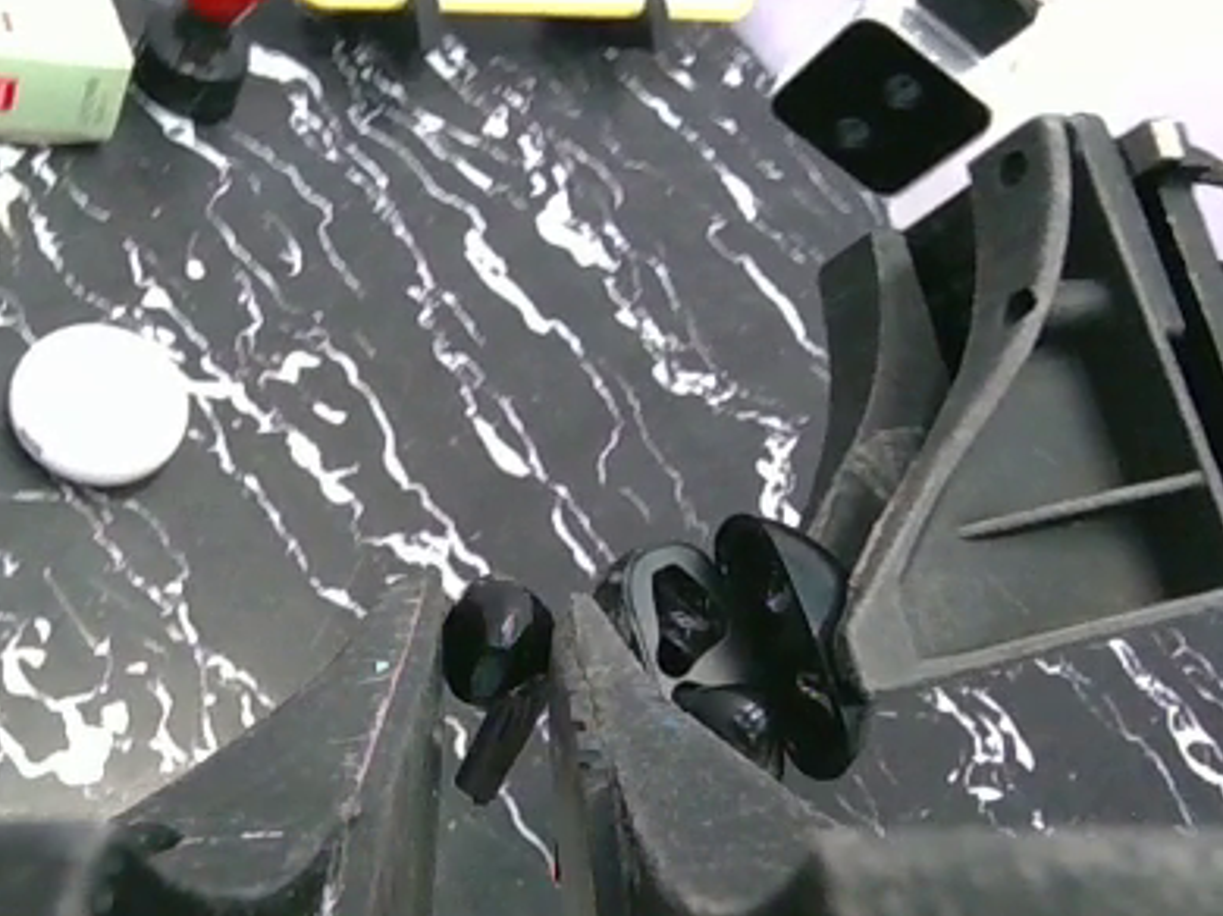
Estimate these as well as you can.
the white puck seen at column 98, row 396 - width	5 centimeters
the white puck seen at column 98, row 396 camera range	35 centimeters
